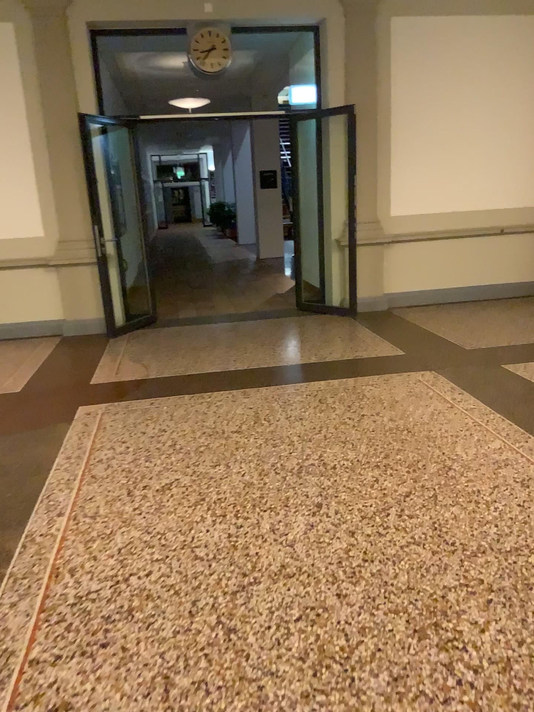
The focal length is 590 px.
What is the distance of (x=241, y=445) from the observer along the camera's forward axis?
350cm

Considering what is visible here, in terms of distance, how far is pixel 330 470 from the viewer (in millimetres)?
3119

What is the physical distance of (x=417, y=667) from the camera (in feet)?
5.95

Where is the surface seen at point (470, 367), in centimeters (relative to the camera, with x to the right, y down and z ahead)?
(159, 15, 460)

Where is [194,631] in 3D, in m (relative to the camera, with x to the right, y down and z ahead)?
(-0.24, 0.97, 2.02)

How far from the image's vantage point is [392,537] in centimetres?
249

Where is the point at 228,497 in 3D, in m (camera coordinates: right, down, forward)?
(-0.18, 0.73, 2.89)

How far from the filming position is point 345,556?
7.81ft

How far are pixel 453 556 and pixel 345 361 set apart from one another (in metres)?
2.69

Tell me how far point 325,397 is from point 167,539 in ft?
6.22

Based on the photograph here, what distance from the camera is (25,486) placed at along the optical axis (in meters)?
3.10

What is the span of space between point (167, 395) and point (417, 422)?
1.83m

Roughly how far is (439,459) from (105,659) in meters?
1.95

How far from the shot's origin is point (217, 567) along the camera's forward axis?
2357mm

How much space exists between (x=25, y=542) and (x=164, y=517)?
61 cm

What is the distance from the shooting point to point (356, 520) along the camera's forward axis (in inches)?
104

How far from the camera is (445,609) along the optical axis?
2059 mm

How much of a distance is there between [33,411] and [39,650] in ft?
7.99

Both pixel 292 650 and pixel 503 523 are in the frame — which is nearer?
pixel 292 650
